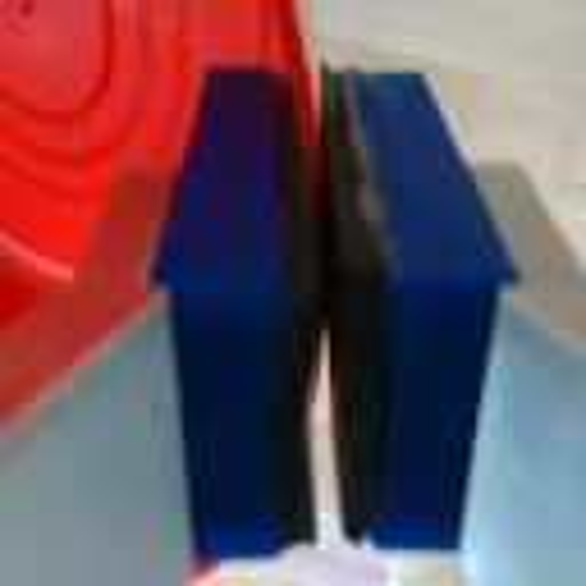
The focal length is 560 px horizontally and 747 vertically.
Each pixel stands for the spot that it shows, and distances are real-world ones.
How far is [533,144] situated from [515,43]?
50 mm

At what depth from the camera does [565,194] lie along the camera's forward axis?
0.378 meters

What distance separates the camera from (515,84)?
0.350m

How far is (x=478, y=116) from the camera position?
1.169 ft

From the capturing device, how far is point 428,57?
0.345 meters

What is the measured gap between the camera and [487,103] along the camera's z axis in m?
0.354

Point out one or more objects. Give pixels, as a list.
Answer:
- red bowl [103, 171]

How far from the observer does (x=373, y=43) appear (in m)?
0.343

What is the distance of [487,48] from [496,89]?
2.0 cm

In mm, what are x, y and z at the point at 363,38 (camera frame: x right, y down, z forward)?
(42, -114, 343)

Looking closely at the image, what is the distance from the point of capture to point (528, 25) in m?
0.338

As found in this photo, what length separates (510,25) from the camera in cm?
33.9

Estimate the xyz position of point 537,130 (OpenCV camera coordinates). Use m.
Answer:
(0.154, -0.076, 0.360)
